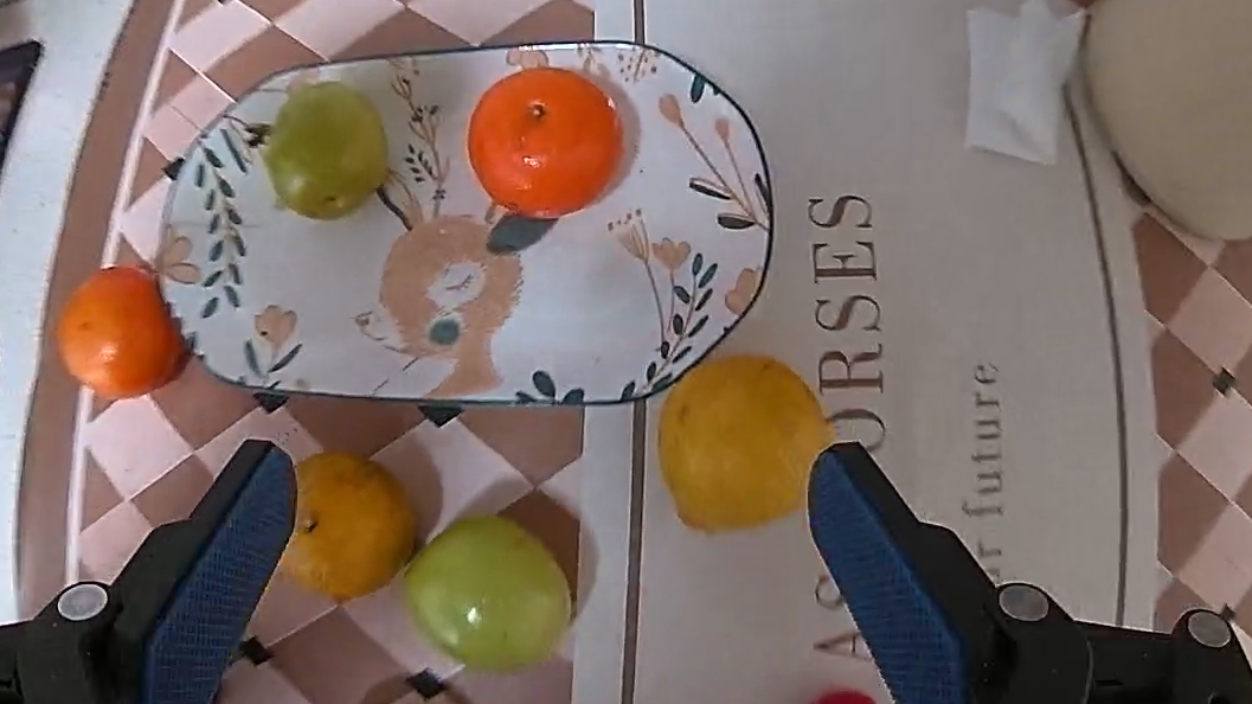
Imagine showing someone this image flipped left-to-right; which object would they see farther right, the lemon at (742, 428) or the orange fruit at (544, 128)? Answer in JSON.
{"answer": "the orange fruit"}
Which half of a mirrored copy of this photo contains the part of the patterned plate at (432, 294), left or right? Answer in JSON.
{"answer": "right"}
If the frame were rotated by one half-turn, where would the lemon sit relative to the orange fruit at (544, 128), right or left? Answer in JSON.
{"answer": "left"}
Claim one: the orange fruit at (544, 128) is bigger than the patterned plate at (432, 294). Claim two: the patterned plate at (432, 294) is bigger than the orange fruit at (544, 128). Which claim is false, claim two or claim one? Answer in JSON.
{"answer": "claim one"}
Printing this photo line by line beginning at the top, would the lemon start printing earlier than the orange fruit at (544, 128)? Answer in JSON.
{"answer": "no"}
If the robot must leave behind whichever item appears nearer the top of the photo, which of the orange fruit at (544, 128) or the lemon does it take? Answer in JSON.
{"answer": "the lemon"}
